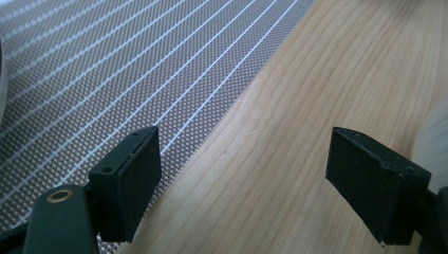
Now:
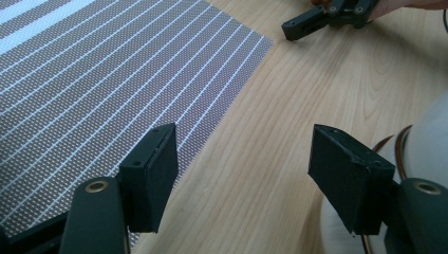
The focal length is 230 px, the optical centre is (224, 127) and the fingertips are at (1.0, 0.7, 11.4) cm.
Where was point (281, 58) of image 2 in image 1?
[338, 1]
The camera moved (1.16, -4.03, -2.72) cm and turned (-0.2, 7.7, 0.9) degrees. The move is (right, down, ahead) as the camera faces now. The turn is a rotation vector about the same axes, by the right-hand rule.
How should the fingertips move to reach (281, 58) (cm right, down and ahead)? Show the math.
Match in image 1: (338, 1)
Lens distortion: small
Without the rotation = (338, 1) rotated by (0.2, -7.7, -0.9) degrees = (300, 5)
Parallax in y = 5 − 58 = -53 px
Pixels from centre = 5 − 127 = -122 px
Depth = (focal length × move down − pixels from centre × move ahead) / parallax = (230 × (-4.03) − (-122) × (-2.72)) / (-53) = (-926.9 − 331.84) / (-53) = -1258.74 / (-53) = 23.7 cm
Right of the camera = (x − centre x) × depth / focal length = (281 − 224) × 23.7 / 230 = 5.9 cm
Down from the camera = (y − centre y) × depth / focal length = (58 − 127) × 23.7 / 230 = -7.1 cm
Offset = (right, down, depth) − fingertips = (5.9, -7.1, 23.7) − (1.0, 0.7, 11.4) = (4.9, -7.8, 12.3) cm
Between the fingers? no
